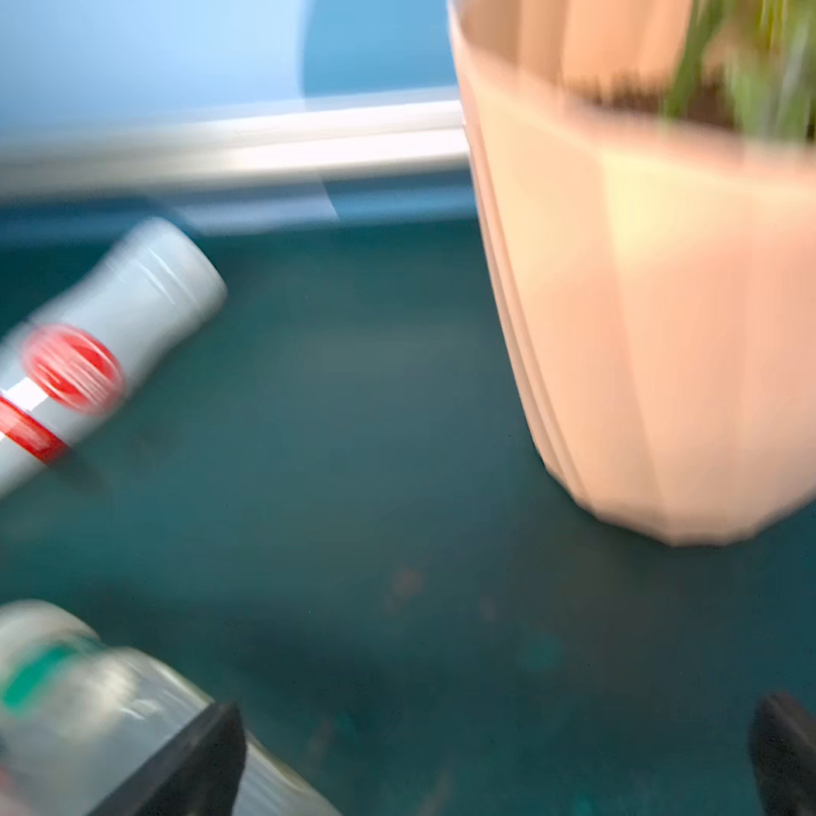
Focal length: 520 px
The gripper should back off from the white red-capped bottle at [49, 378]; which way should it move sideways?
=> Right
Which vertical direction in the image takes the gripper toward the peach flowerpot at [741, 323], down or up?
=> Up
Hey, can you tell me whether the gripper is to the left of the peach flowerpot at [741, 323]?
=> Yes
Camera-relative depth: does the white red-capped bottle at [49, 378] move closer or farther to get to the peach flowerpot at [741, 323]?
=> Closer
